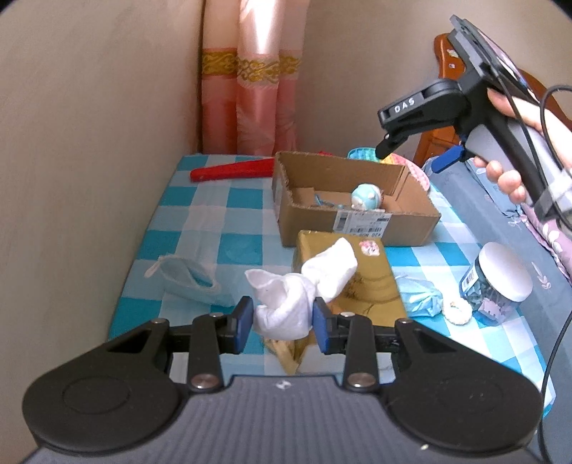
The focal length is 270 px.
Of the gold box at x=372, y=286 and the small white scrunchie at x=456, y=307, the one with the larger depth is the small white scrunchie.
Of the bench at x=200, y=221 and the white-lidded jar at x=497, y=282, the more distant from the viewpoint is the bench.
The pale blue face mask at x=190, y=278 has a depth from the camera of 23.9 cm.
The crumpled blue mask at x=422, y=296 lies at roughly 25.9 cm from the camera.
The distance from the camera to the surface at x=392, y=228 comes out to 33.0 cm.
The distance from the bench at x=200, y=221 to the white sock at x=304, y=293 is 25.5 cm.
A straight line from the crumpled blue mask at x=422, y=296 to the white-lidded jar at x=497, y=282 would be 10.4 cm long.
